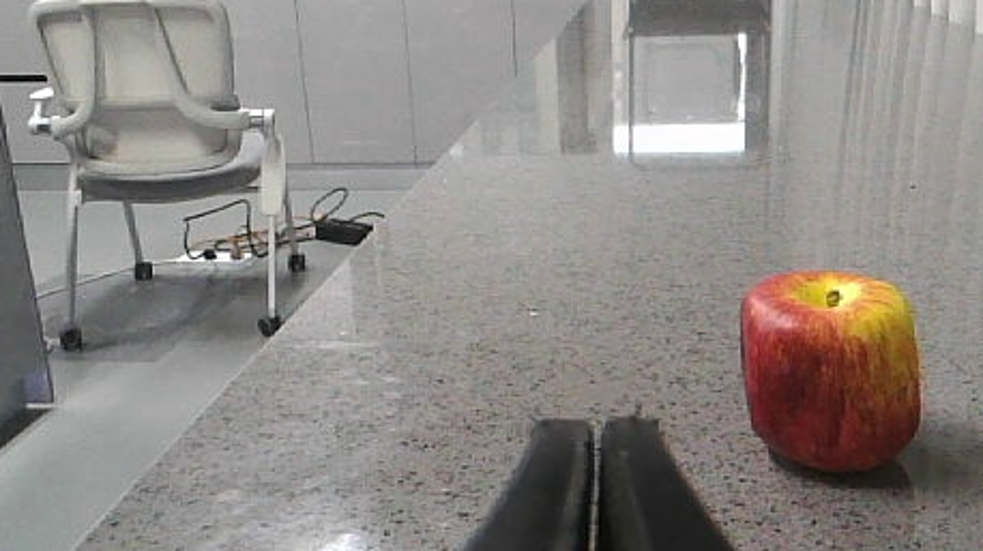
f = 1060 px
What would you say the width of the apple is? Round it. Say it as you would aloud. Answer: Six centimetres
